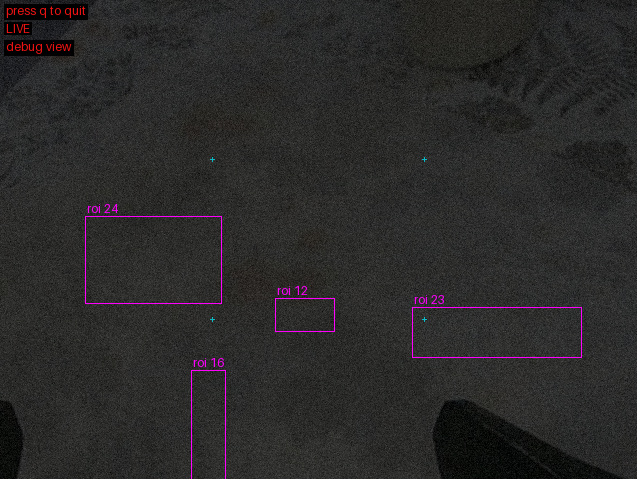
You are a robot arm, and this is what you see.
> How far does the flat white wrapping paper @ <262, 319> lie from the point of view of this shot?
48.1 centimetres
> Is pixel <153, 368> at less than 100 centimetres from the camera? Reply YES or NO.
YES
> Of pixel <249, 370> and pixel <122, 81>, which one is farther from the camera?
pixel <122, 81>
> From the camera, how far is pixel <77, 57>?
74.6 centimetres
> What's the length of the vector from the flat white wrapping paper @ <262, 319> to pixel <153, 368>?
7.8 centimetres
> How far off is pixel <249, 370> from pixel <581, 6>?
38.0 centimetres
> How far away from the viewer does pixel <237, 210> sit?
55.0 centimetres
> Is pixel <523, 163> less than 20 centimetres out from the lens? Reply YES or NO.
NO
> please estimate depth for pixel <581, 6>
60.9 centimetres
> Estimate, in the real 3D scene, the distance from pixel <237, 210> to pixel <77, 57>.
31.1 centimetres
